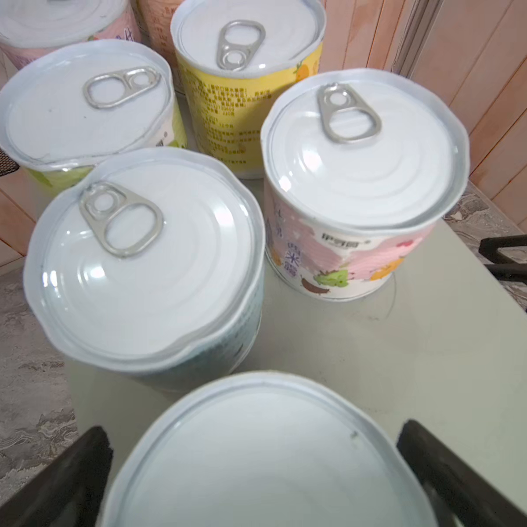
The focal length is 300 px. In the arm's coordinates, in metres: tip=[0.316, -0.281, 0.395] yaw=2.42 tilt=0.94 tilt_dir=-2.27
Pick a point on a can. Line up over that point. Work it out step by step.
Can: at (365, 143)
Where the gripper would land: (250, 443)
Offset right in the image ~ 0.046 m
Offset up in the image ~ 0.093 m
Image right, in the arm's axes = (cos(yaw), sin(yaw)) = (cos(2.42), sin(2.42)) = (-0.751, 0.661)
Image up, in the arm's axes = (-sin(yaw), cos(yaw)) = (-0.661, -0.751)
Move = offset right * image right + offset up * image up = 0.046 * (-0.751, 0.661) + 0.093 * (-0.661, -0.751) = (-0.096, -0.039) m
Goal = tip + move = (0.316, -0.281) + (-0.096, -0.039) = (0.220, -0.320) m
Distance to move = sqrt((-0.096)**2 + (-0.039)**2) = 0.104 m
Already lined up (within 0.02 m)? 0.104 >= 0.02, so no
